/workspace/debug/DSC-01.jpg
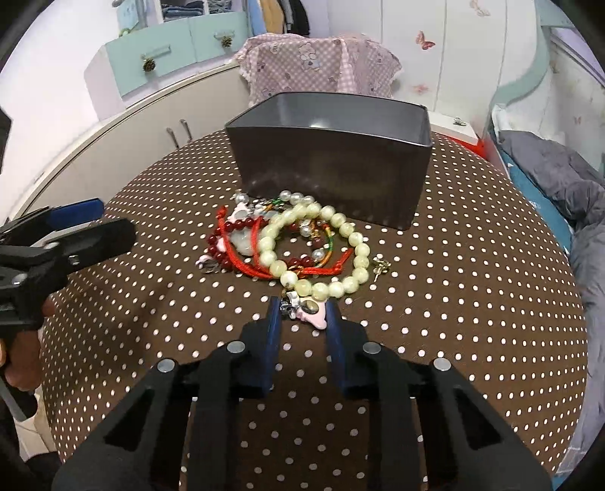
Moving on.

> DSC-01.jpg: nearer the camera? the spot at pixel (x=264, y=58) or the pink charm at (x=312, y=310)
the pink charm at (x=312, y=310)
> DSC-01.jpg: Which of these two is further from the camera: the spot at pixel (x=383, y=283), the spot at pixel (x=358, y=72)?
the spot at pixel (x=358, y=72)
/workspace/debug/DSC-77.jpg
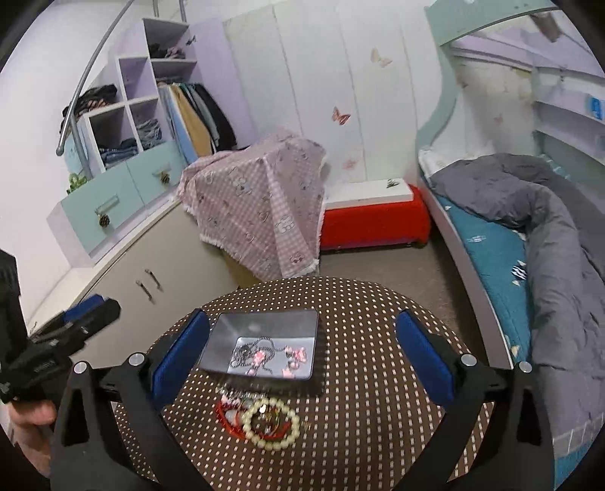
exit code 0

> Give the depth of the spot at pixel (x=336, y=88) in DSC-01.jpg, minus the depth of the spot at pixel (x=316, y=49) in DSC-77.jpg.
-342 millimeters
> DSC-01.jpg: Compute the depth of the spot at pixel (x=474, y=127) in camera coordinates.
roughly 1059 millimeters
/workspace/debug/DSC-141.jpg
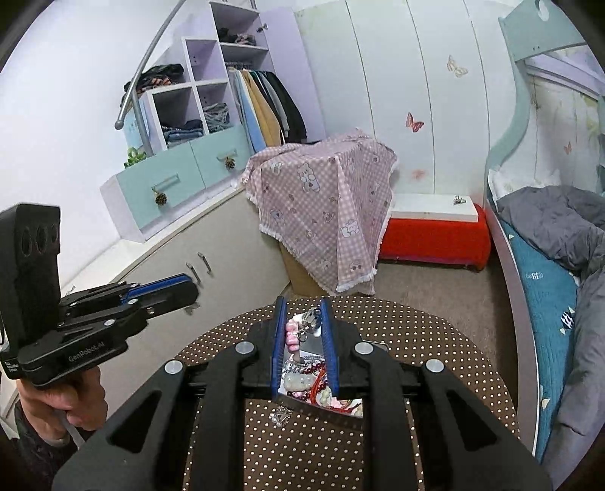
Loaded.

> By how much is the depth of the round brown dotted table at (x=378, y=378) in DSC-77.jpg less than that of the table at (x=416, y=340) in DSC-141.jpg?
47 millimeters
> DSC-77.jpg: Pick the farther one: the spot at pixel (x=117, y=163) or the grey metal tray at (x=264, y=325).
the spot at pixel (x=117, y=163)
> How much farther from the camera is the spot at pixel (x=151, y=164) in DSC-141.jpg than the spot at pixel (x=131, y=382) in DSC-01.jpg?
621 millimeters
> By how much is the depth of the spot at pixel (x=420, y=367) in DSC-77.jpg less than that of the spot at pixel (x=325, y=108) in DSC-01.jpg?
117 millimeters
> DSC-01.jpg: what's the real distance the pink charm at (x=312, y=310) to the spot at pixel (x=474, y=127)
roughly 1675 millimeters
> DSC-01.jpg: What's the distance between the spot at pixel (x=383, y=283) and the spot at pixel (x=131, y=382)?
roughly 171 millimeters
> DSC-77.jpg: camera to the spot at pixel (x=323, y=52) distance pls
roughly 1091 millimeters
